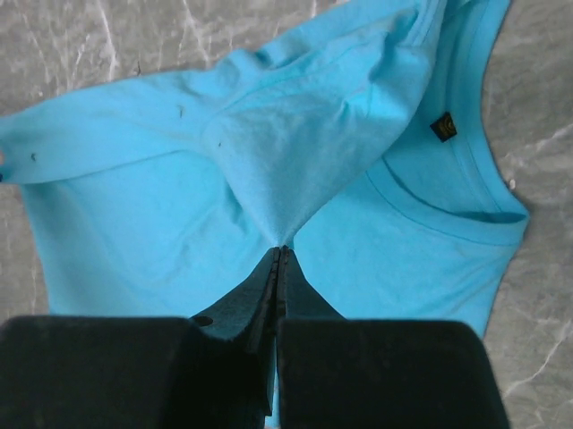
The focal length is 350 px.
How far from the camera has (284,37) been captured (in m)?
0.285

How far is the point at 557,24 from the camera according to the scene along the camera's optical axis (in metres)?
0.219

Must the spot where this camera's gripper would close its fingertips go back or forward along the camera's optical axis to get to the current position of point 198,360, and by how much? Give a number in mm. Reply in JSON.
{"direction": "back", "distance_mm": 111}

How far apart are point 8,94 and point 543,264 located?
2.121ft

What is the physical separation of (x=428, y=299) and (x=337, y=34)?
0.740ft

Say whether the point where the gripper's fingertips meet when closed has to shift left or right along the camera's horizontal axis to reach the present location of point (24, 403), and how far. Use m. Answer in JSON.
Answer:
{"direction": "left", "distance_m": 0.017}

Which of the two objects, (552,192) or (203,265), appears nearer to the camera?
(552,192)

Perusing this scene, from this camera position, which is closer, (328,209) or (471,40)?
(471,40)

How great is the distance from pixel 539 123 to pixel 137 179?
387 millimetres

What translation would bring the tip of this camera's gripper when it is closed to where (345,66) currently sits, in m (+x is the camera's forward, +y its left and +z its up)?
(0.089, -0.040, 0.118)

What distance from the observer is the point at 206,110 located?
0.327 meters

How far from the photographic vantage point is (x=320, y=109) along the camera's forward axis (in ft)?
0.748

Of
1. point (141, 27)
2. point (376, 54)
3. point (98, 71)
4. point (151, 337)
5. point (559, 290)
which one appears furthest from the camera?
point (98, 71)

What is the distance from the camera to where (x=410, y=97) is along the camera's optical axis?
0.712 feet

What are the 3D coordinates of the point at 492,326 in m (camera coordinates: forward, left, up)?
(0.278, -0.159, -0.091)

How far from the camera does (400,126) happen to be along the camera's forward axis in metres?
0.216

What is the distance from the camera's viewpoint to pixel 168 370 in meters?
0.031

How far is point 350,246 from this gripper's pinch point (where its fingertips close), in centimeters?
17.2

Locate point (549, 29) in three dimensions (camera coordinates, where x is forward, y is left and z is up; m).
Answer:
(0.221, -0.162, 0.116)

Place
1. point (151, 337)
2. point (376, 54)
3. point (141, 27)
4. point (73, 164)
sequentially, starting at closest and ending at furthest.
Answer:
point (151, 337) → point (376, 54) → point (141, 27) → point (73, 164)

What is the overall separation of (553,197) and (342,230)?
156 mm

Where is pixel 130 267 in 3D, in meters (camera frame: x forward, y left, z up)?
(0.452, 0.211, -0.071)

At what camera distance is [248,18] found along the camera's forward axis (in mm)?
305

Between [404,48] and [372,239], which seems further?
[372,239]

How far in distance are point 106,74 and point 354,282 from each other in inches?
13.82

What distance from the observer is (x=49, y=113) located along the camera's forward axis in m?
0.443

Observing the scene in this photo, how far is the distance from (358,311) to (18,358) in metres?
0.313
